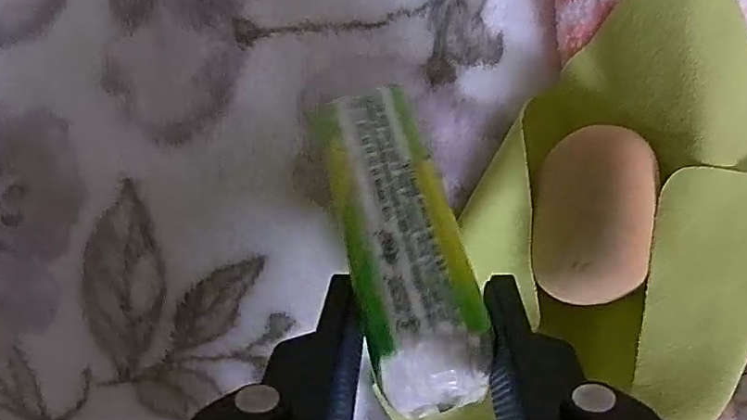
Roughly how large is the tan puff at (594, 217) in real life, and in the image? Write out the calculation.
Actual size ≈ 4.8 cm
Edges: (585, 304), (605, 124)
Apparent size = sqrt((605 - 585)^2 + (304 - 124)^2) = 181 px
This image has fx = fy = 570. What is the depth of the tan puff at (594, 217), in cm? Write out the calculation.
Distance = focal length * actual size / apparent size = 570 * 4.8 / 181 = 15.1 cm
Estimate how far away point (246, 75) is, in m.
0.158
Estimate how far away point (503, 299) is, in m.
0.102
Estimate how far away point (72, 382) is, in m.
0.128
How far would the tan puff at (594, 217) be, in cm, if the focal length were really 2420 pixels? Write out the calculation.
Distance = focal length * actual size / apparent size = 2420 * 4.8 / 181 = 64.2 cm
